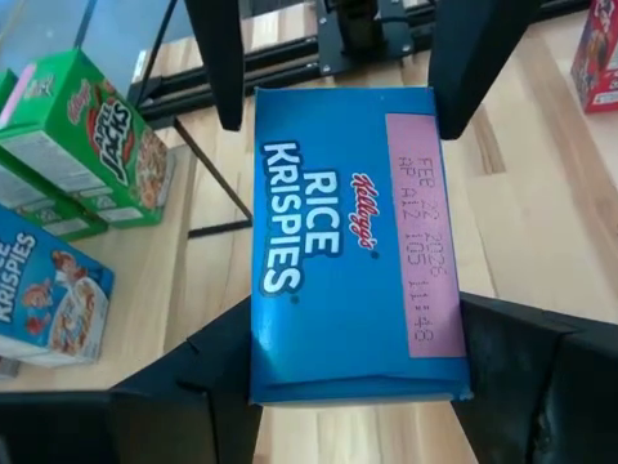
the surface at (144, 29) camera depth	249.6 centimeters.
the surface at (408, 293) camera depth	8.4 centimeters.
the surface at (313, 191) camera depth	9.1 centimeters.
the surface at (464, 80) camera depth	9.2 centimeters.
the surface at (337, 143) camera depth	9.5 centimeters.
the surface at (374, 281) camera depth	8.4 centimeters.
